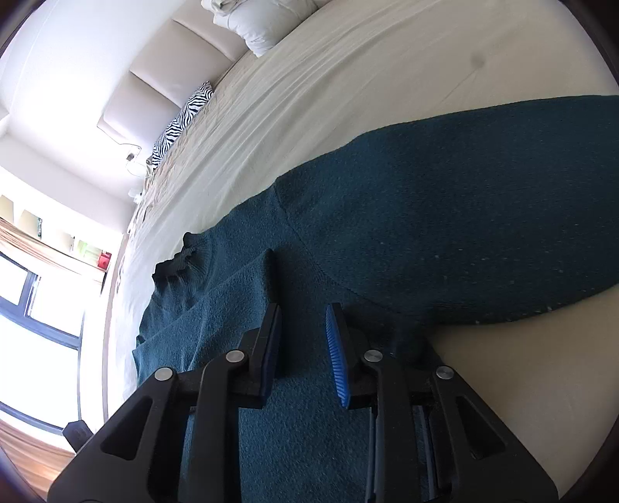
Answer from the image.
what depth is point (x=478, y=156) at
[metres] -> Around 0.10 metres.
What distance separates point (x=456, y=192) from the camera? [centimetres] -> Around 11 centimetres.
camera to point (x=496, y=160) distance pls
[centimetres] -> Around 9 centimetres.
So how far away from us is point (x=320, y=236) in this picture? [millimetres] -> Around 170 millimetres.
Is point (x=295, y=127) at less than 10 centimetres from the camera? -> No.
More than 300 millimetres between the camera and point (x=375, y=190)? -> No.
